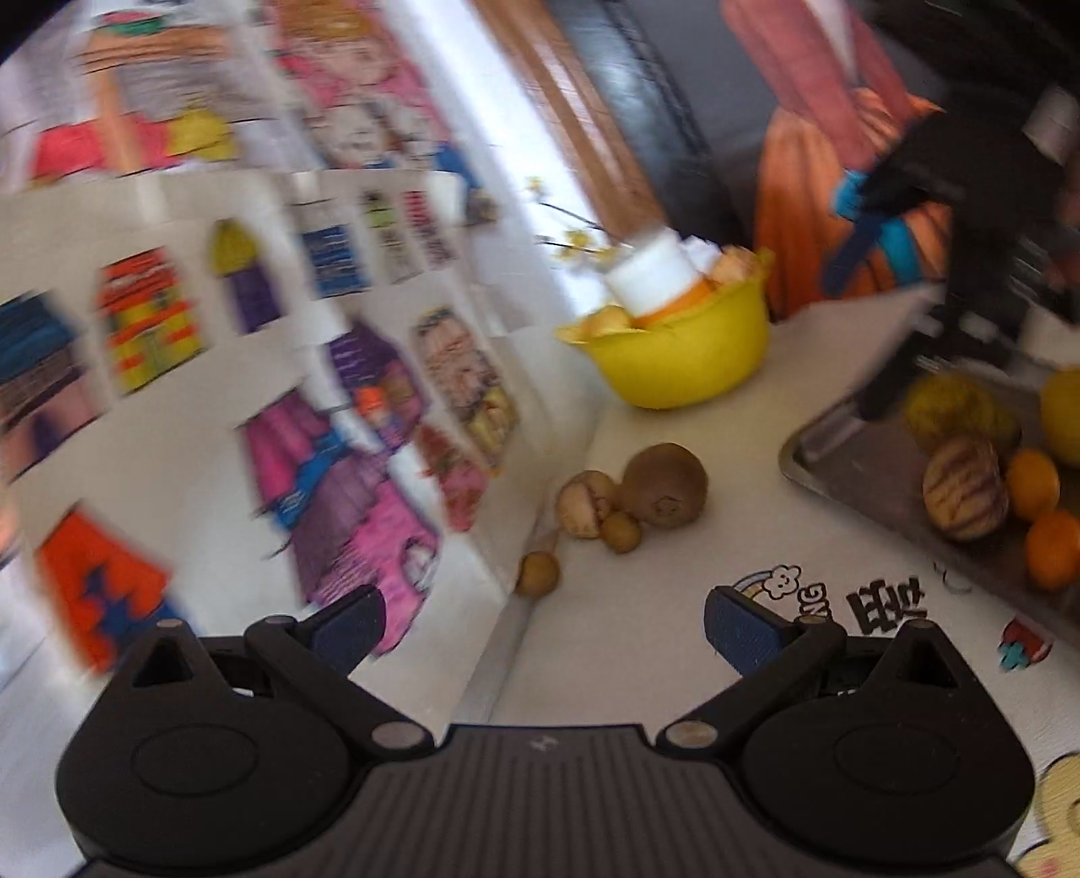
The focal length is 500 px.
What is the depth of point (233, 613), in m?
0.143
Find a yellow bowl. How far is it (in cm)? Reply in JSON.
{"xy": [695, 354], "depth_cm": 39.1}
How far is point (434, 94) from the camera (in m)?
0.396
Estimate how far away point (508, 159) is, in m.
0.500
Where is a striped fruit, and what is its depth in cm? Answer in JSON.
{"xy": [965, 495], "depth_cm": 16.0}
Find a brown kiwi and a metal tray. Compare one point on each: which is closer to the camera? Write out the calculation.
Brown kiwi: at (665, 483), depth ≈ 29.3 cm
Metal tray: at (871, 471), depth ≈ 25.4 cm
Compare the depths: 25.4 < 29.3
Closer to the camera: metal tray
